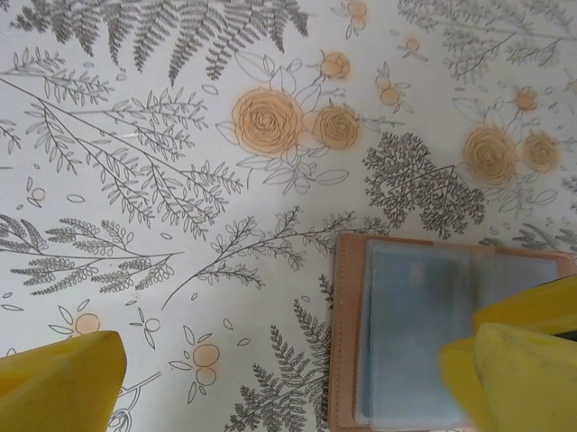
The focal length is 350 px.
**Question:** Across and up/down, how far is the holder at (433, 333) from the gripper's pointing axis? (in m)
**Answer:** 0.079 right and 0.076 down

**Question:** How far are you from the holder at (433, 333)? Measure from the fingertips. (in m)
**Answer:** 0.138

